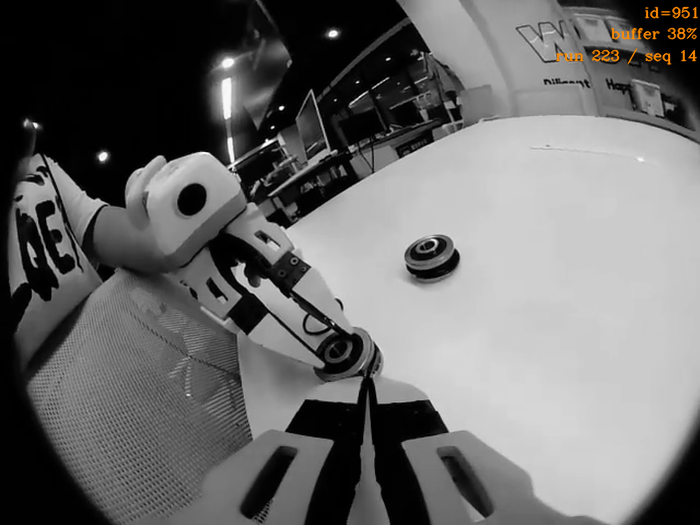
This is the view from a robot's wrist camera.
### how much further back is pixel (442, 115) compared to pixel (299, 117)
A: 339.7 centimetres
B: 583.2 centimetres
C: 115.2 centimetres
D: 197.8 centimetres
C: 115.2 centimetres

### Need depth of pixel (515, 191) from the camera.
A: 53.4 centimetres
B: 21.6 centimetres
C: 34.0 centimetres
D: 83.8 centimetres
B: 21.6 centimetres

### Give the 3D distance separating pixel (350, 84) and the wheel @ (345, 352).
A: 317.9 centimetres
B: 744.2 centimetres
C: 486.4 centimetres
C: 486.4 centimetres

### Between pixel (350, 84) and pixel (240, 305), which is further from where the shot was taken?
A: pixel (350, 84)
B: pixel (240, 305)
A: pixel (350, 84)

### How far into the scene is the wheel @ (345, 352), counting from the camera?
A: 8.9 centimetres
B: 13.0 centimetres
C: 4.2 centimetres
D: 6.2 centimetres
B: 13.0 centimetres

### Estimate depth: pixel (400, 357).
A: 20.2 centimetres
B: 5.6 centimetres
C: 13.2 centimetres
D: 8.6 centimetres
C: 13.2 centimetres

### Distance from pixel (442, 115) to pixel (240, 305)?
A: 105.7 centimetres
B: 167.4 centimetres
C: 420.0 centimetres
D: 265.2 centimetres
D: 265.2 centimetres

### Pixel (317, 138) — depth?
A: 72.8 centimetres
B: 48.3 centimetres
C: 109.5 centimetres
A: 72.8 centimetres

